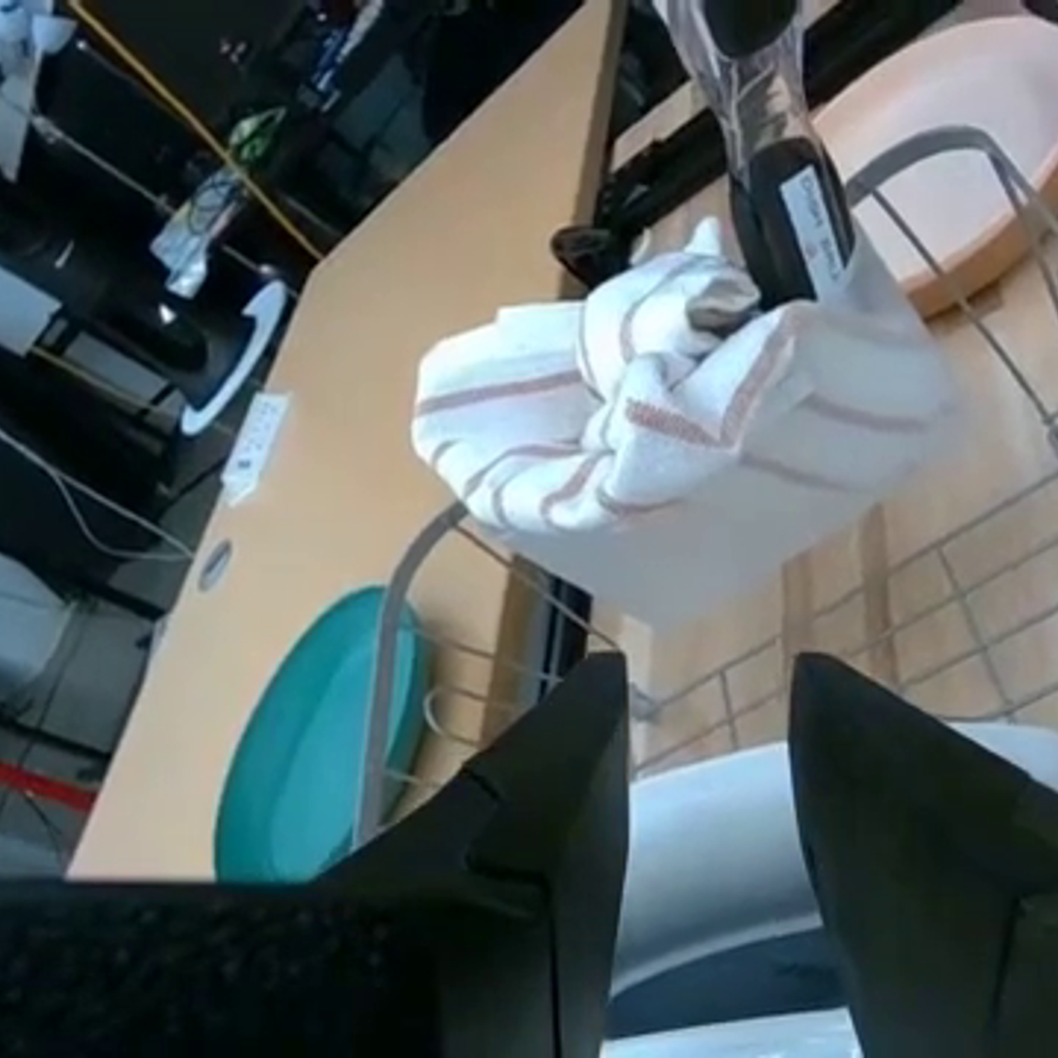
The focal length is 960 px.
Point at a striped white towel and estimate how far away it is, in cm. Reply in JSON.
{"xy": [642, 409], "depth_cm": 31.1}
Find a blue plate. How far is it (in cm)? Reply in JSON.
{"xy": [289, 792], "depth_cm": 76.5}
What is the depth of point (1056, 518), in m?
0.387
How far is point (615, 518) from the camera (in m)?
0.335
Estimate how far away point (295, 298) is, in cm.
228.6
